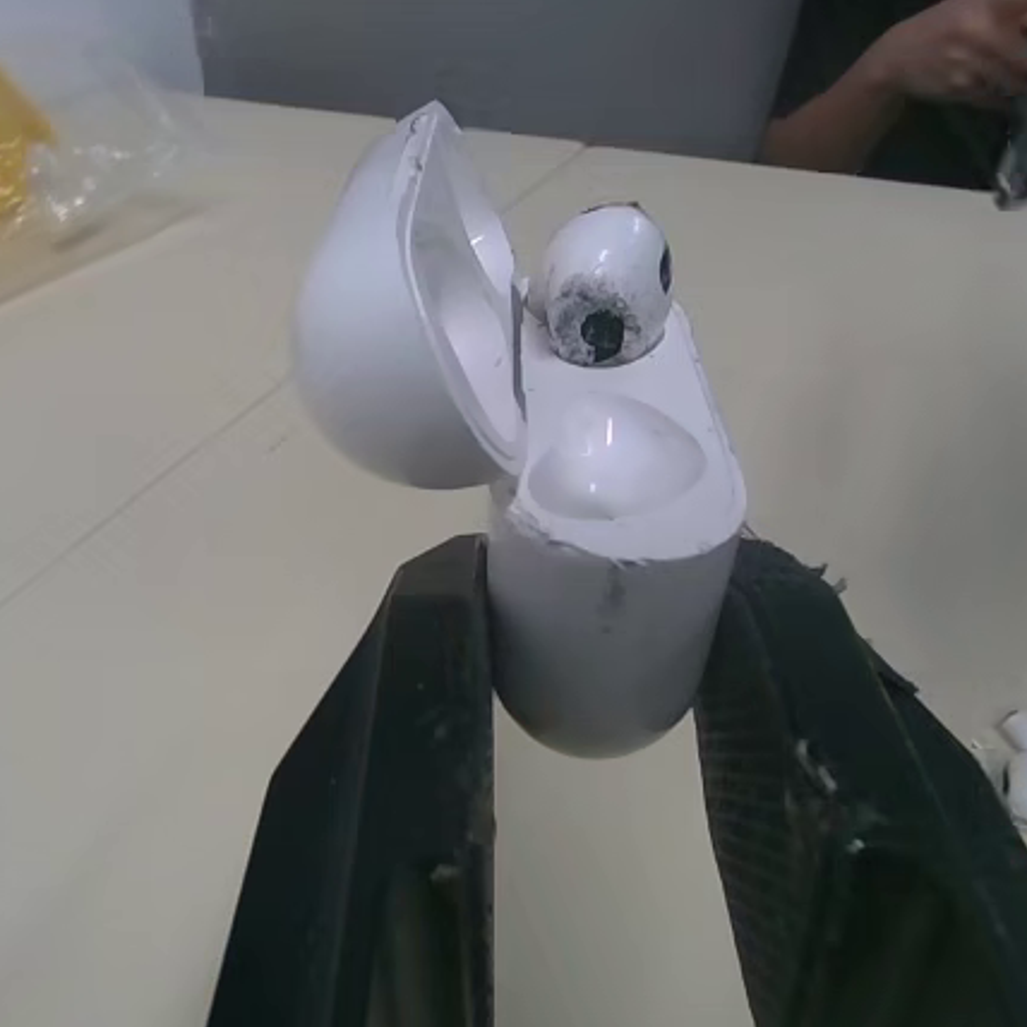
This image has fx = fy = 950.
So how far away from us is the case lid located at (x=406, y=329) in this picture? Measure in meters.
0.068m.
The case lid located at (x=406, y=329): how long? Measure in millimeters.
32mm.
